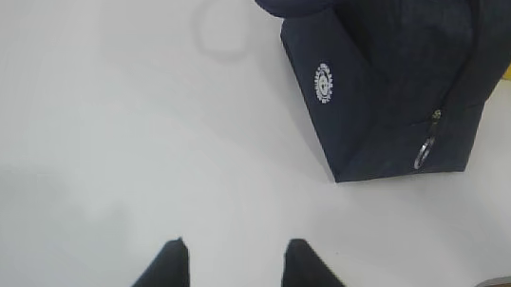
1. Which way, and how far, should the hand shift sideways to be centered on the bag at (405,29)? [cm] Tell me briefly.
11.5 centimeters right, approximately.
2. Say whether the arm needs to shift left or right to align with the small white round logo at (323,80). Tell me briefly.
Right!
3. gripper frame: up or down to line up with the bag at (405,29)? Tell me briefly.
You'd move up.
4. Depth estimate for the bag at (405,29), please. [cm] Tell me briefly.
Maybe 31.4 centimeters.
